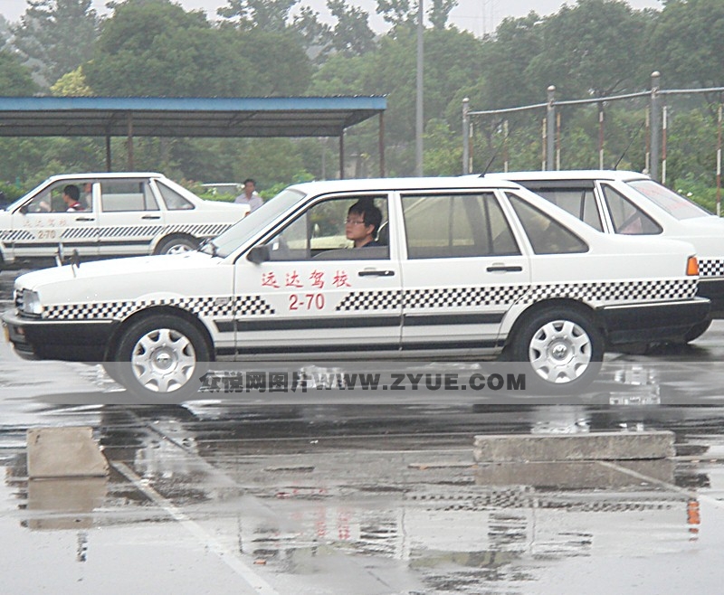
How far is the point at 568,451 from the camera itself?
26.3ft

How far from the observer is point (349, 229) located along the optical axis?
419 inches

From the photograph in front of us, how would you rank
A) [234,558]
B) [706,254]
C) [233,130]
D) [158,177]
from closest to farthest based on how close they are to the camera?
[234,558] → [706,254] → [158,177] → [233,130]

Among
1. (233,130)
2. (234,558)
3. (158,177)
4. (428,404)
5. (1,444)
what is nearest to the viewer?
(234,558)

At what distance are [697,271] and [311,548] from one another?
562 centimetres

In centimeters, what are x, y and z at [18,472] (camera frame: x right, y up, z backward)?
(-185, -94, -784)

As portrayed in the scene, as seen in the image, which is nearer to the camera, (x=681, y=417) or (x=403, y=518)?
(x=403, y=518)

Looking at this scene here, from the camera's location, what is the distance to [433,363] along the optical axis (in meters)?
12.7

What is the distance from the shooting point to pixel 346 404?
33.8ft

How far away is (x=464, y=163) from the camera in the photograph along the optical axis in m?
24.3

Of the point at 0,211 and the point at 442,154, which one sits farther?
the point at 442,154

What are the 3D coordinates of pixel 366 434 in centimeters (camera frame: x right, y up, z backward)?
(3, -85, -902)

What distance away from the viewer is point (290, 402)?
10.4 meters

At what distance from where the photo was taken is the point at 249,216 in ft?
36.4

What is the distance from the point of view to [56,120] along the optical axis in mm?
30312

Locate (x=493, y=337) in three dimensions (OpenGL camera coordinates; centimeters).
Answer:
(95, -29, -1053)

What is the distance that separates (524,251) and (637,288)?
2.95 ft

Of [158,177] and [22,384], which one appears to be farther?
[158,177]

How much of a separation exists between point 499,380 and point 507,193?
4.74ft

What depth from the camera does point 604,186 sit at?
512 inches

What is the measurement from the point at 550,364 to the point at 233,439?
9.12 feet

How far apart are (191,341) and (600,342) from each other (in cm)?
298

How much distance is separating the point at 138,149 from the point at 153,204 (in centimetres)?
5430
